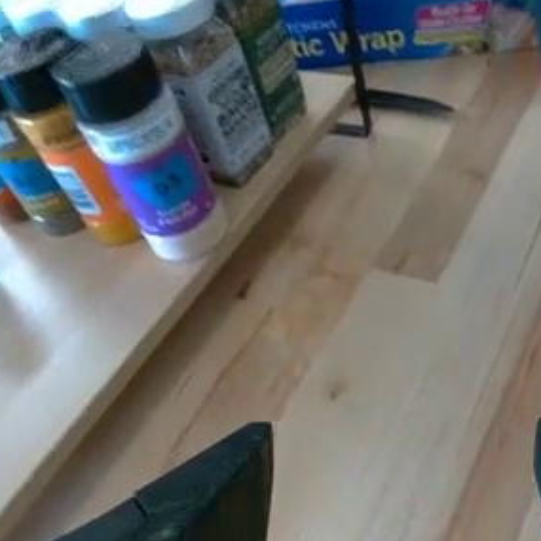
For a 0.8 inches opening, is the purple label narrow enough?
no
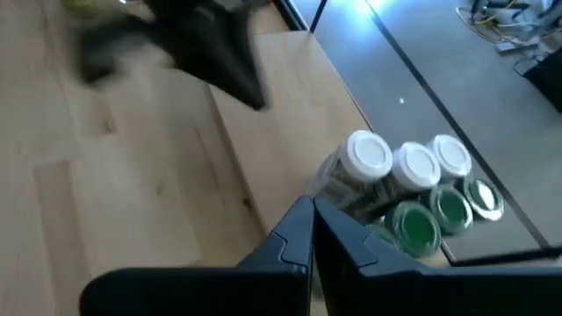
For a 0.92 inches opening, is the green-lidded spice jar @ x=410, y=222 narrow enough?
no
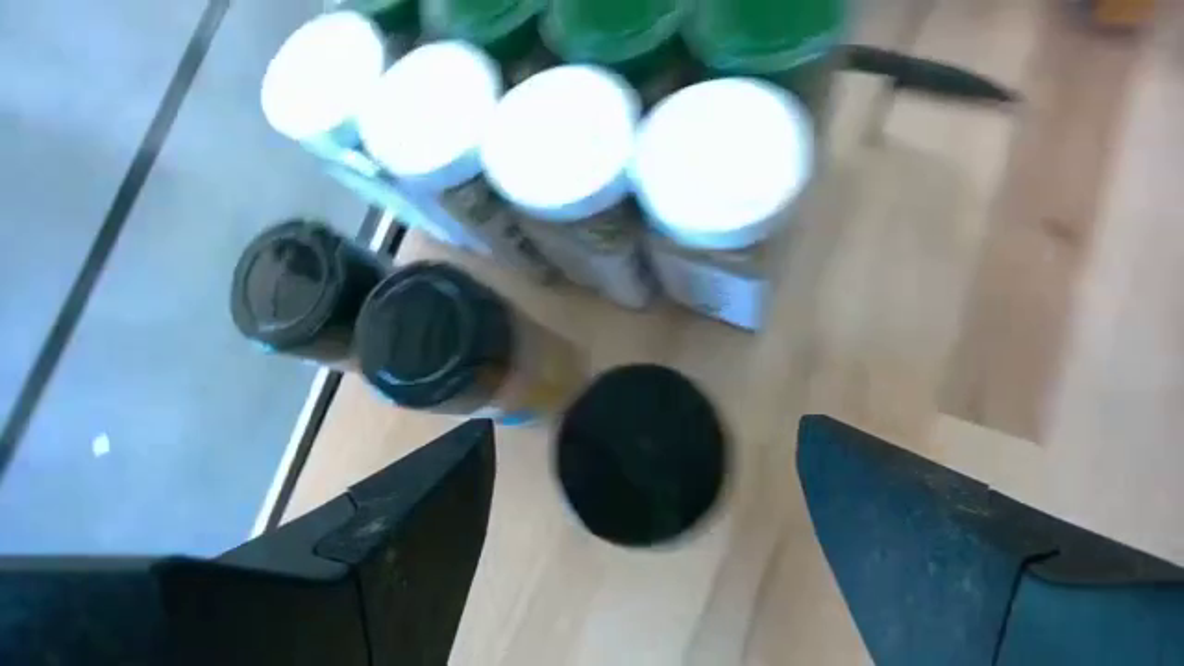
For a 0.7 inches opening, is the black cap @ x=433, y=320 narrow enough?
no
